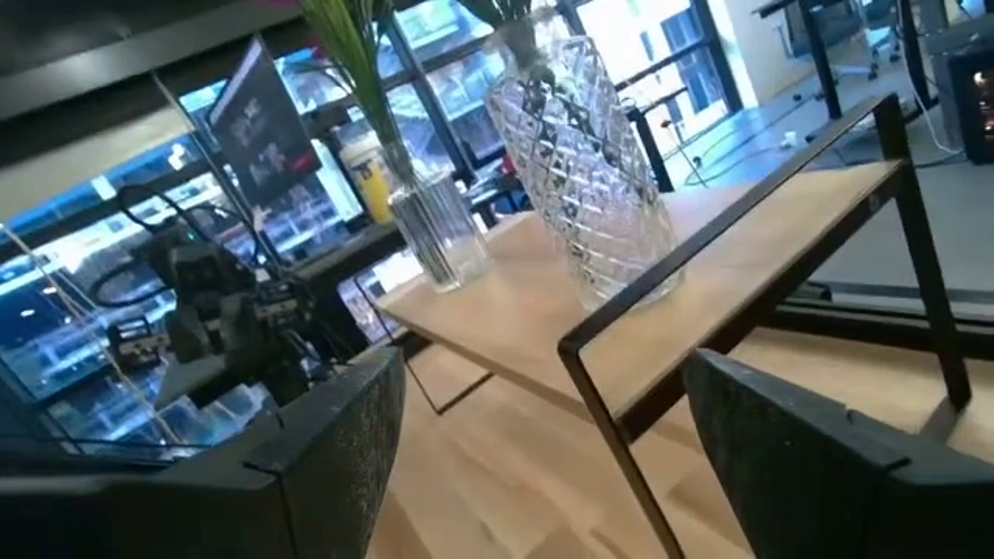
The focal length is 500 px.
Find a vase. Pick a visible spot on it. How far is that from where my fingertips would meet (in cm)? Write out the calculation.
Where the fingertips would meet: pixel (553, 365), depth ≈ 10.9 cm
Vase: pixel (553, 103), depth ≈ 22.1 cm
Ahead = object depth − fingertip depth = 22.1 − 10.9 = 11.2 cm
Right of the fingertips ≈ 1.1 cm
Down from the fingertips ≈ -9.6 cm
Total distance = √(ahead² + right² + down²) = √(11.2² + 1.1² + (-9.6)²) = 14.8 cm
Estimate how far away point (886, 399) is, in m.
0.312
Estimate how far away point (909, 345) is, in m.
0.342
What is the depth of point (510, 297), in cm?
33.8
